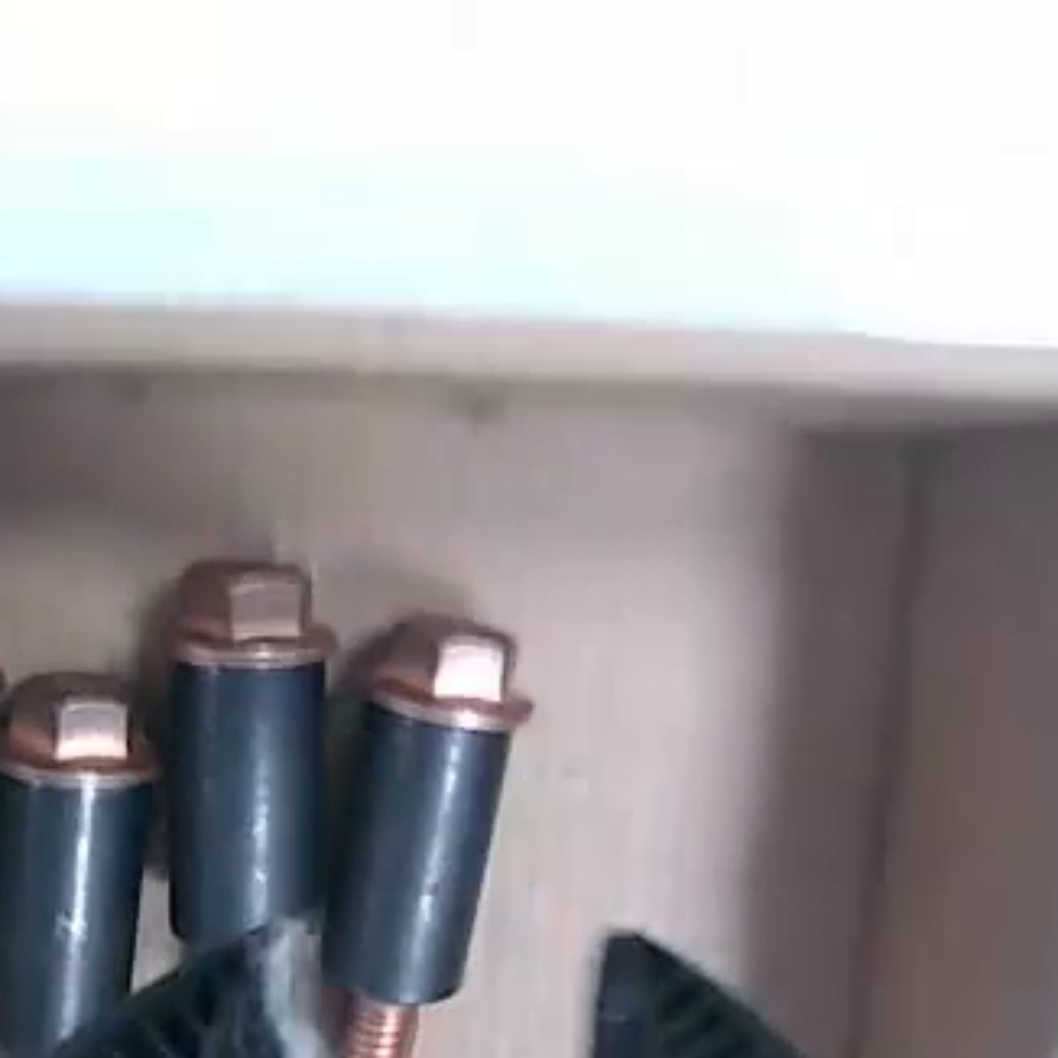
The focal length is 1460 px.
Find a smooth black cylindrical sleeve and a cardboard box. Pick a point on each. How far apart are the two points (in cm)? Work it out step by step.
Smooth black cylindrical sleeve: at (426, 783), depth ≈ 17.0 cm
Cardboard box: at (822, 582), depth ≈ 18.5 cm
Difference across the image ≈ 5.6 cm
Depth difference = 18.5 − 17.0 = 1.5 cm
Distance = √(difference across the image² + depth difference²) = √(5.6² + 1.5²) = 5.8 cm
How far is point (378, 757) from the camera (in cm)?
17.2
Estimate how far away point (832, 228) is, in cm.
17.3
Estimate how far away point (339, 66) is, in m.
0.169
